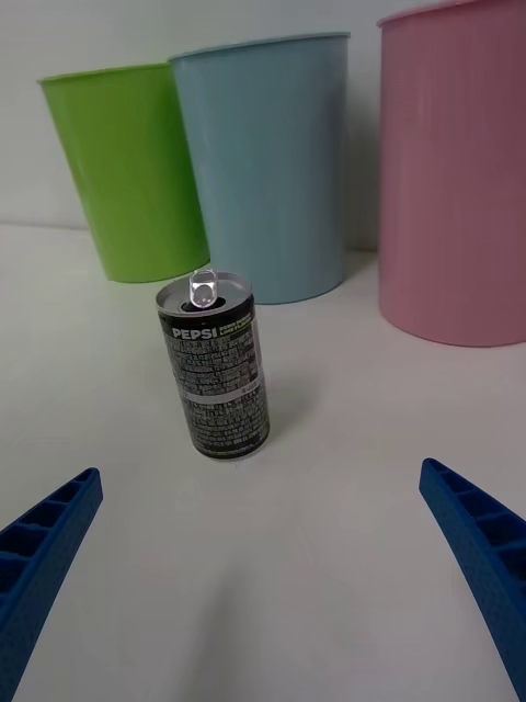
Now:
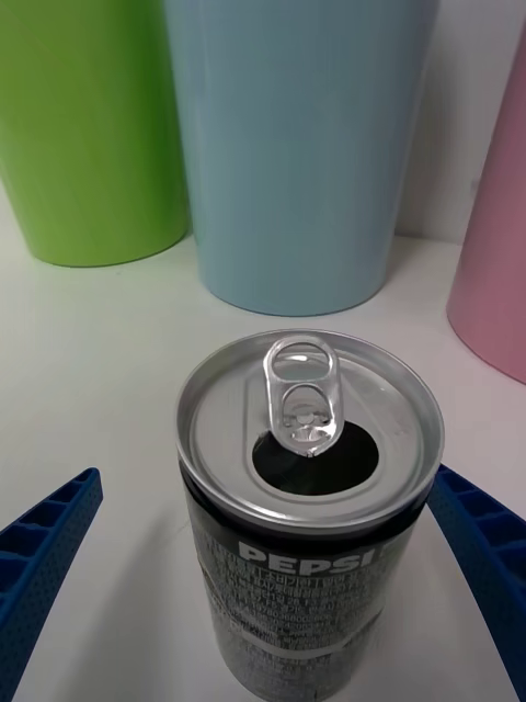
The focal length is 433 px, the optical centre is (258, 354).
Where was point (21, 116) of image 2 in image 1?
[104, 189]
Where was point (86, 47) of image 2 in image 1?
[142, 147]
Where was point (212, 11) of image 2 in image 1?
[205, 129]
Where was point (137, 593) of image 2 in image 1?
[155, 424]
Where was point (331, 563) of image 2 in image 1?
[200, 331]
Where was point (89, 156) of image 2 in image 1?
[144, 210]
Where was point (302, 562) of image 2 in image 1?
[191, 331]
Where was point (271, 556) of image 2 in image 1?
[181, 331]
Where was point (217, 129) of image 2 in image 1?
[214, 190]
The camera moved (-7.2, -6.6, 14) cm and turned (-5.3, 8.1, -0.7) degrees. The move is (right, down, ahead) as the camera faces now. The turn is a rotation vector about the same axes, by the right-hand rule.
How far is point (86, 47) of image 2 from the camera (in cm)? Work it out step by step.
Same point in image 1: (142, 147)
Lens distortion: too large to triangulate
Estimated depth: about 27.2 cm
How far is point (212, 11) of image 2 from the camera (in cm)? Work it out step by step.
Same point in image 1: (205, 129)
Lens distortion: too large to triangulate
Estimated depth: about 20.3 cm
